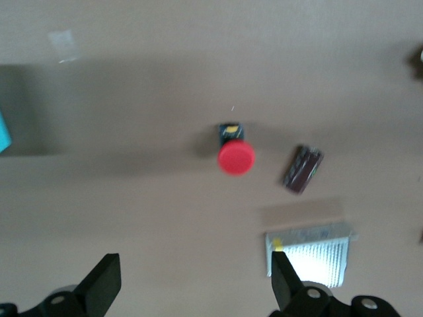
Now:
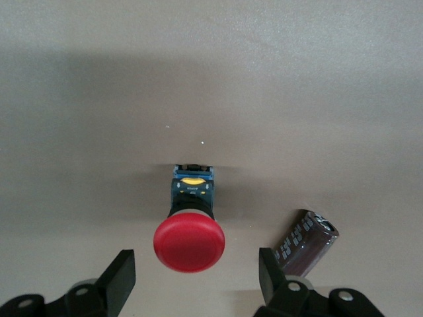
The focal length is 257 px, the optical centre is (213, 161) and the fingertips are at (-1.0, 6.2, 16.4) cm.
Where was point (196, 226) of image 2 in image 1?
[238, 148]
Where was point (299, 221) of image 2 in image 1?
[298, 153]
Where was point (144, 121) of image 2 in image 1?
[197, 99]
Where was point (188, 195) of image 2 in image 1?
[229, 137]
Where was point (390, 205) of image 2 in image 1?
[357, 134]
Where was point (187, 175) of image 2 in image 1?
[227, 126]
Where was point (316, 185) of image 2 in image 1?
[307, 127]
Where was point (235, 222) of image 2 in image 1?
[258, 160]
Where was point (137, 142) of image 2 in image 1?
[194, 113]
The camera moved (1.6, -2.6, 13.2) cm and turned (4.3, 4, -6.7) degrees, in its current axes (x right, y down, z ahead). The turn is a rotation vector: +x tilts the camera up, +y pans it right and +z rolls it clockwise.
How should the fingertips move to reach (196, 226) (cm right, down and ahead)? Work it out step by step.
Match in image 1: (238, 148)
Lens distortion: small
Without the rotation = (238, 148) rotated by (-4.3, -4, 6.7) degrees = (220, 169)
Shift in y = 169 - 226 = -57 px
Pixels from centre = 169 - 161 = 8 px
Depth = (focal length * move down - pixels from centre * move ahead) / shift = (257 * (-2.6) - 8 * 13.2) / (-57) = (-668.2 - 105.6) / (-57) = -773.8 / (-57) = 13.6 cm
Right of the camera = (x - centre x) * depth / focal length = (196 - 213) * 13.6 / 257 = -0.9 cm
Down from the camera = (y - centre y) * depth / focal length = (226 - 161) * 13.6 / 257 = 3.4 cm
From the fingertips = (right, down, depth) - fingertips = (-0.9, 3.4, 13.6) - (-1.0, 6.2, 16.4) = (0.1, -2.8, -2.8) cm
If I closed now, would that point be between the fingertips? no
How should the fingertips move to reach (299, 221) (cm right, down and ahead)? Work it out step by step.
Match in image 1: (298, 153)
Lens distortion: small
Without the rotation = (298, 153) rotated by (-4.3, -4, 6.7) degrees = (278, 181)
Shift in y = 181 - 221 = -40 px
Pixels from centre = 181 - 161 = 20 px
Depth = (focal length * move down - pixels from centre * move ahead) / shift = (257 * (-2.6) - 20 * 13.2) / (-40) = (-668.2 - 264) / (-40) = -932.2 / (-40) = 23.3 cm
Right of the camera = (x - centre x) * depth / focal length = (299 - 213) * 23.3 / 257 = 7.8 cm
Down from the camera = (y - centre y) * depth / focal length = (221 - 161) * 23.3 / 257 = 5.4 cm
From the fingertips = (right, down, depth) - fingertips = (7.8, 5.4, 23.3) - (-1.0, 6.2, 16.4) = (8.8, -0.8, 6.9) cm
If I closed now, would that point be between the fingertips? no
